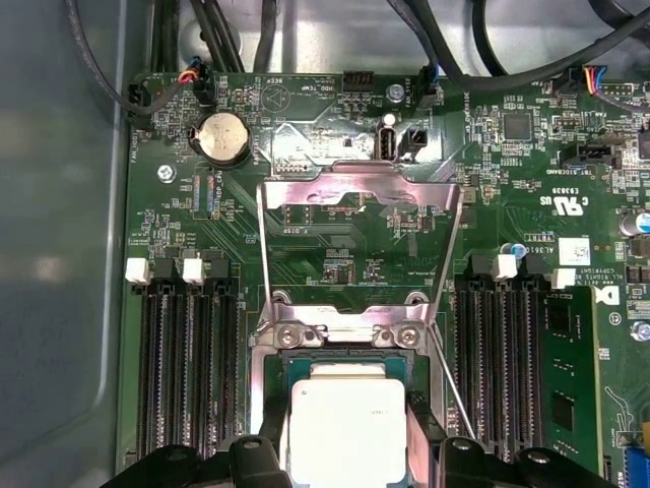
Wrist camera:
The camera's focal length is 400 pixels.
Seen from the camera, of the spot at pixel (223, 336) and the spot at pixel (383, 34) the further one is the spot at pixel (383, 34).
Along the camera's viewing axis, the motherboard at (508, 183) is 168 mm out.
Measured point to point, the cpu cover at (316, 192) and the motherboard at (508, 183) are 81 mm apart.
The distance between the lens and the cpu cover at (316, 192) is 161 mm.
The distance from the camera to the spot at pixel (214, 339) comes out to 157 mm.
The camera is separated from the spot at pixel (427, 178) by 167 mm.
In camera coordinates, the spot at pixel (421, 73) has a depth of 159 mm.
